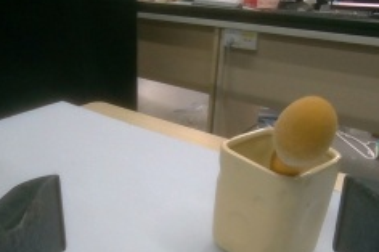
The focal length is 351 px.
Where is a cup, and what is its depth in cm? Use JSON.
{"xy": [275, 211], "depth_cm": 27.3}
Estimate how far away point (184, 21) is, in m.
1.75
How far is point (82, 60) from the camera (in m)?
1.52
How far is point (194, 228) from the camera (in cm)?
37.5
